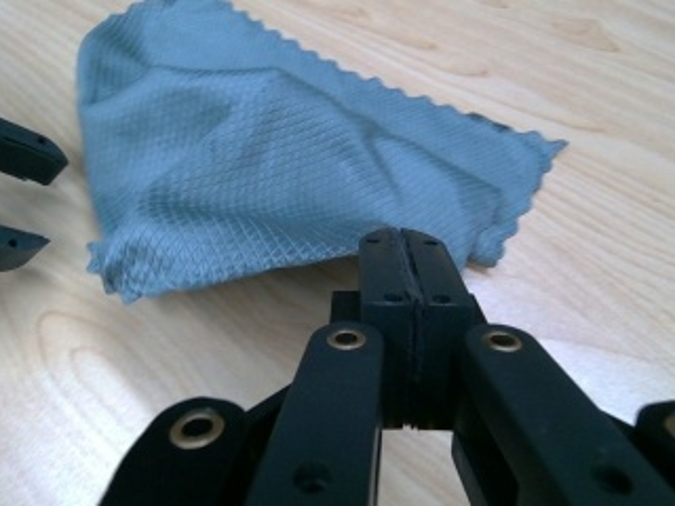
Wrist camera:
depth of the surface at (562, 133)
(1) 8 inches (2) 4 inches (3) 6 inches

1

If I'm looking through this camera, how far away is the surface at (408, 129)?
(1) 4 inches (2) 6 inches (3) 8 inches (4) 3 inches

3

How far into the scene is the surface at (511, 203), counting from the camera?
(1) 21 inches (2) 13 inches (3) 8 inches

3

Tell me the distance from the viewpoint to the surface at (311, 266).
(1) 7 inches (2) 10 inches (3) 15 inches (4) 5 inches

1

